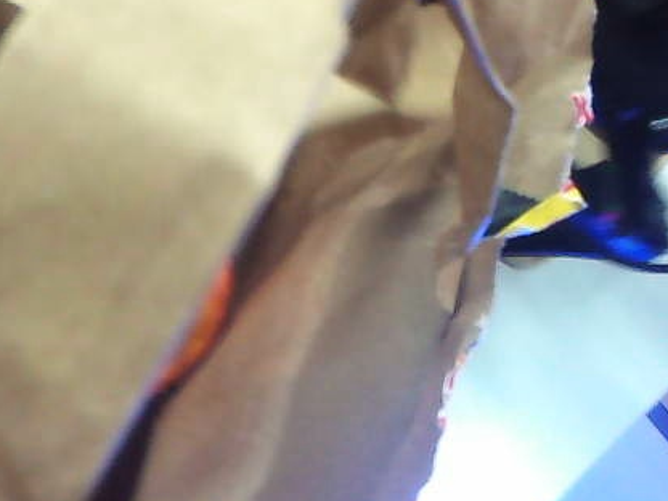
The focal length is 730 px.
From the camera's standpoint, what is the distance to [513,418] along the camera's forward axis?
430 mm

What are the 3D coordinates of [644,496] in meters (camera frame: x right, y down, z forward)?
(0.494, 0.393, 1.212)

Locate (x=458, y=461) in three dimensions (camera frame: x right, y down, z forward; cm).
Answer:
(6.9, 11.7, 41.3)

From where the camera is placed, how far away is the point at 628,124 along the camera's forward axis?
33.8 cm

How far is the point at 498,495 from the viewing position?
1.343 feet

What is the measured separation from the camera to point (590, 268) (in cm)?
48.0

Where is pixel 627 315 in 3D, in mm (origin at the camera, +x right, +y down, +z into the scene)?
(182, 40, 470)

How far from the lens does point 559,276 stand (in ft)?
1.55

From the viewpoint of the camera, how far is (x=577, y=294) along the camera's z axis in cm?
47.0

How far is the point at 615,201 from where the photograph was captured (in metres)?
0.32

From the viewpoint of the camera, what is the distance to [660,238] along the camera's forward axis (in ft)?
1.04

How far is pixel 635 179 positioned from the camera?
1.063 ft

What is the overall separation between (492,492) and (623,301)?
0.502 feet
